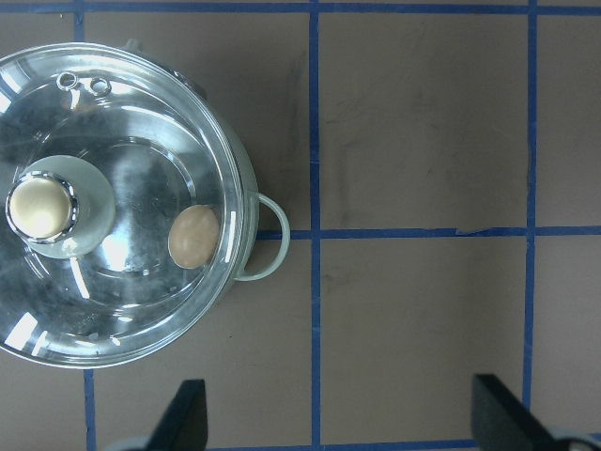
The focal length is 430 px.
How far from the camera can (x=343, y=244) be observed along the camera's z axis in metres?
0.47

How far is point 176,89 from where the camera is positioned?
12.75 inches

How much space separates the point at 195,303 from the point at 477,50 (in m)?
0.39

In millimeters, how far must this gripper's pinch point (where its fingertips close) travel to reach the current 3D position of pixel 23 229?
215

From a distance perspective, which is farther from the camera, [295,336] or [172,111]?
[295,336]

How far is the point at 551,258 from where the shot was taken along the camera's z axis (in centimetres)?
47.6

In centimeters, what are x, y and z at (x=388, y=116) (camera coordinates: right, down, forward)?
(8.7, -11.3, 46.0)

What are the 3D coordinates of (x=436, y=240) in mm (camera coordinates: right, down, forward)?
(141, 19, 470)

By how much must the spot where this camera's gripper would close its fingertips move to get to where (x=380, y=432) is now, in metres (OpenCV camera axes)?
(0.071, 0.172, 0.319)

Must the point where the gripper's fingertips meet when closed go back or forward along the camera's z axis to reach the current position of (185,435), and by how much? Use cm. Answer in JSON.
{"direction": "back", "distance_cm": 4.0}

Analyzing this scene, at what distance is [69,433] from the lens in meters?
0.47

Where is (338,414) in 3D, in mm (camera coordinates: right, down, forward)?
(35, 211, 475)

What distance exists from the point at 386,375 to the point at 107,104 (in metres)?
0.38

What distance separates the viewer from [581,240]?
1.563 ft

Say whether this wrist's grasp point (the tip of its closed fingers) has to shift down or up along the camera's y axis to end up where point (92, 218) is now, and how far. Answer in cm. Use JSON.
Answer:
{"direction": "up", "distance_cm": 6.3}

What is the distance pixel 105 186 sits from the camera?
0.974 feet

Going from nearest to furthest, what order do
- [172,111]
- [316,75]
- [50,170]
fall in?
[50,170] → [172,111] → [316,75]

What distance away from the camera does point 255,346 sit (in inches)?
18.40

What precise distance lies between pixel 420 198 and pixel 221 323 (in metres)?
0.25

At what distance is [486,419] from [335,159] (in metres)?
0.35

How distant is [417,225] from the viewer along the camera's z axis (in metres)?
0.47

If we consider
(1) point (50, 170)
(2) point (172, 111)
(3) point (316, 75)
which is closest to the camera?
(1) point (50, 170)

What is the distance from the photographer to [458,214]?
1.539 ft

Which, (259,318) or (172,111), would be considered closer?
(172,111)

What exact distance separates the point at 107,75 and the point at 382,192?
0.28 metres

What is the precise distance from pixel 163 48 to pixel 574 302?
52.0 centimetres
